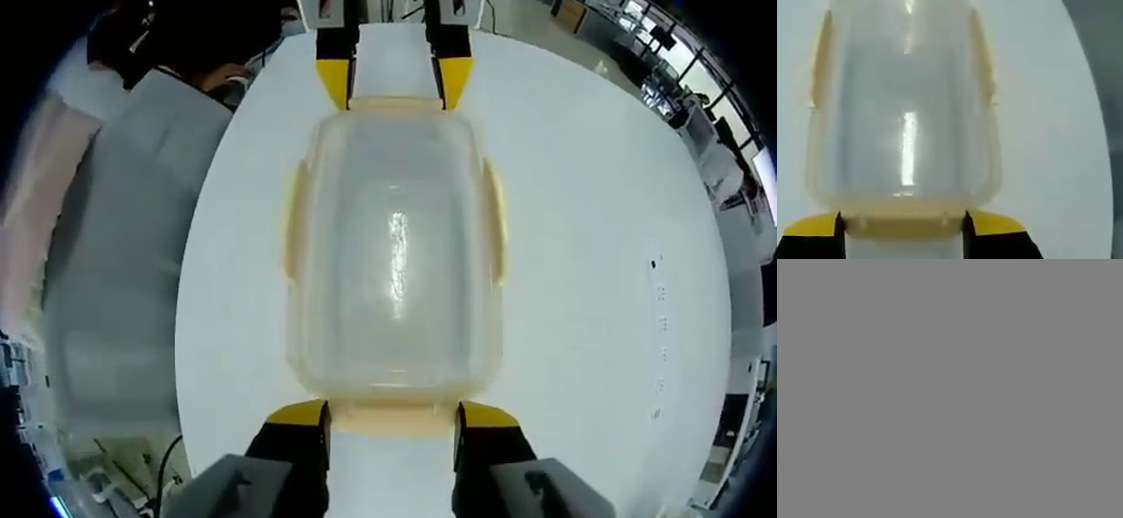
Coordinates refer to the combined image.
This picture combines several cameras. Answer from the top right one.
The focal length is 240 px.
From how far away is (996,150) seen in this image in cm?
23.0

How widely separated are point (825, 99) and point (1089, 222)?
31.0 centimetres

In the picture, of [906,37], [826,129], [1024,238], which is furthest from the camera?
[906,37]

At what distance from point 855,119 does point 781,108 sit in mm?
82

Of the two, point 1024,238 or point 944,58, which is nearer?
point 1024,238

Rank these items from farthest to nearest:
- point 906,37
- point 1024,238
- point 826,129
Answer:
1. point 906,37
2. point 826,129
3. point 1024,238

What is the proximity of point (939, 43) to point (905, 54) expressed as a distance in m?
0.04

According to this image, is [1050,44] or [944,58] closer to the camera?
[944,58]

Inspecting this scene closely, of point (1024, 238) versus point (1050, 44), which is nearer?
point (1024, 238)

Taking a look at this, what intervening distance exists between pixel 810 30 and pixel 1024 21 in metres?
0.26

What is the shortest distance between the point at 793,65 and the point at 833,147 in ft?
0.34

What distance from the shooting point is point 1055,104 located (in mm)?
256

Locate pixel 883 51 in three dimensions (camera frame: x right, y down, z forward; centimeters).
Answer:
(-6.6, -7.8, 22.9)

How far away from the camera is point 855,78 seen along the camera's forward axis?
22.2 centimetres

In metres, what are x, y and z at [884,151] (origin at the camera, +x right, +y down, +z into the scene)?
(-0.057, 0.020, 0.211)

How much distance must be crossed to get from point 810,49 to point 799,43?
0.02m

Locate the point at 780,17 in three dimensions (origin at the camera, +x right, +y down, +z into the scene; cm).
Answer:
(-20.7, -13.6, 22.5)

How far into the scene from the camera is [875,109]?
21.8cm

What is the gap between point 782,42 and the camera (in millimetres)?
217

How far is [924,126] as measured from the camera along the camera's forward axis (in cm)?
22.3

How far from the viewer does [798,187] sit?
0.19 meters

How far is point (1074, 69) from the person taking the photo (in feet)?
0.90

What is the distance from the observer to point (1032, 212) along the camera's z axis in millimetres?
221
